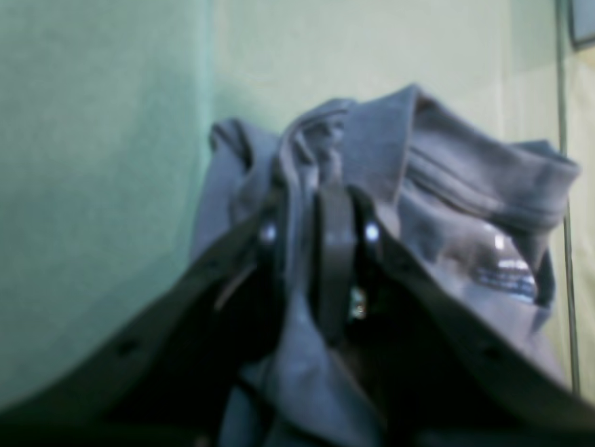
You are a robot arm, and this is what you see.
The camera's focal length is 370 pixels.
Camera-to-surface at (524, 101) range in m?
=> 0.303 m.
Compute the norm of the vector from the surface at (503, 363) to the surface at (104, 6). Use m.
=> 0.134 m.
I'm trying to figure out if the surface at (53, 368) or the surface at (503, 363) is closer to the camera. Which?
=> The surface at (503, 363).
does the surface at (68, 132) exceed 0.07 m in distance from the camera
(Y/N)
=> Y.
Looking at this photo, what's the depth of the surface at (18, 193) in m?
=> 0.094 m.
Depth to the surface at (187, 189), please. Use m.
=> 0.121 m.
